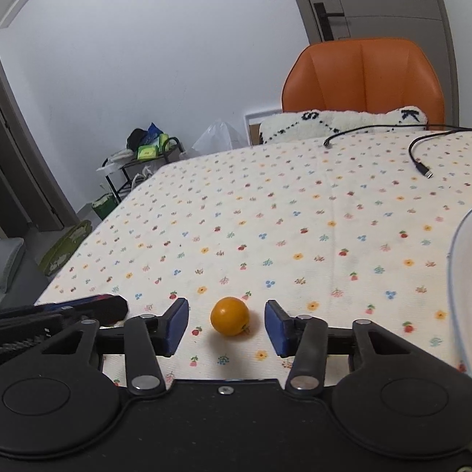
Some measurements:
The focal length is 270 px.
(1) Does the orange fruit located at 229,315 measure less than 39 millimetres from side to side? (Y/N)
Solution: Y.
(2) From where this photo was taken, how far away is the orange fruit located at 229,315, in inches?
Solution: Around 6.4 inches.
